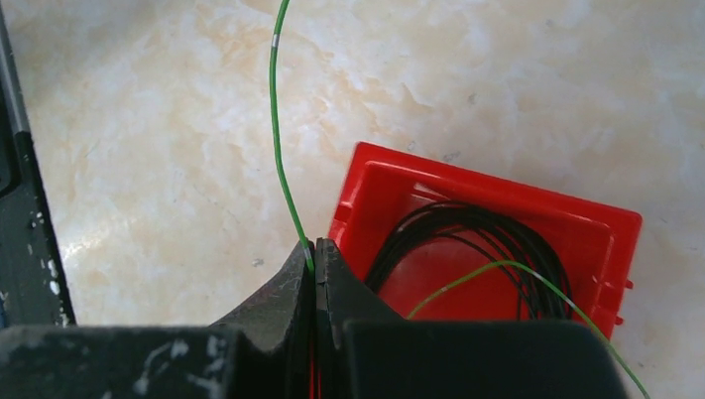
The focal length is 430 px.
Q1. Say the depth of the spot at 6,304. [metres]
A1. 0.343m

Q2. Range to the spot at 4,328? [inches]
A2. 13.4in

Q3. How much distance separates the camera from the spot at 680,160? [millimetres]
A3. 236mm

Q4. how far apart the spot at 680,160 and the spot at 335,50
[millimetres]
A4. 213mm

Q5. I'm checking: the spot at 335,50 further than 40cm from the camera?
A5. No

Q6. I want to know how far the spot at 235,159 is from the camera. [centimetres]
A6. 30.6cm

